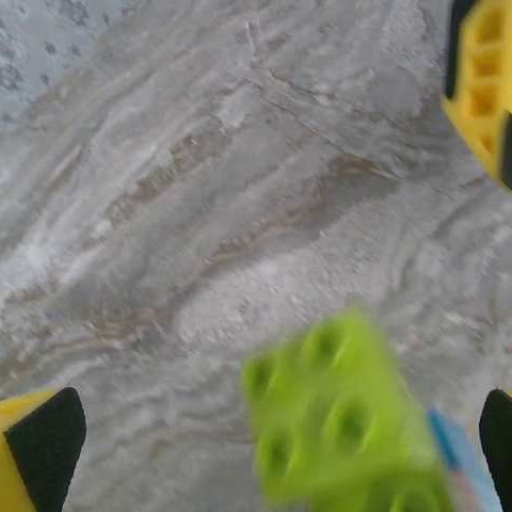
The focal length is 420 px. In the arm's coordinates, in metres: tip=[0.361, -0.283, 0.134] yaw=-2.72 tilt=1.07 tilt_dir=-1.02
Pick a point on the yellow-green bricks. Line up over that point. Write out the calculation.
Yellow-green bricks: at (338, 421)
Where the gripper would land: (279, 414)
Offset right in the picture ≈ 0.013 m
Offset up in the picture ≈ -0.003 m
Picture right, in the arm's axes = (cos(yaw), sin(yaw)) = (cos(-2.72), sin(-2.72)) = (-0.912, -0.409)
Picture up, in the arm's axes = (-sin(yaw), cos(yaw)) = (0.409, -0.912)
Move = offset right · picture right + offset up · picture up = 0.013 · (-0.912, -0.409) + (-0.003) · (0.409, -0.912) = (-0.013, -0.003) m
New position = tip + move = (0.361, -0.283) + (-0.013, -0.003) = (0.348, -0.286) m
Distance to move = √((-0.013)² + (-0.003)²) = 0.013 m
Lined up before the move (within 0.02 m)? 0.013 < 0.02, so yes
